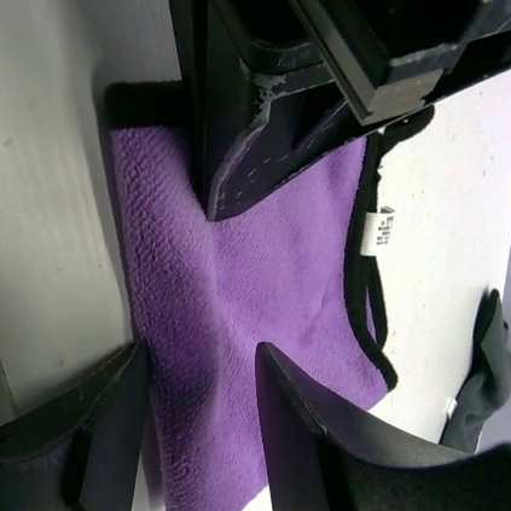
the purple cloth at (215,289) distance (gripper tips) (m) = 0.021
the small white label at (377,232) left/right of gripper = right
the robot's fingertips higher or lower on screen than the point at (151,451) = higher
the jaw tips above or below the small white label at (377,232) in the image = below
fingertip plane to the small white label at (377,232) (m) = 0.086
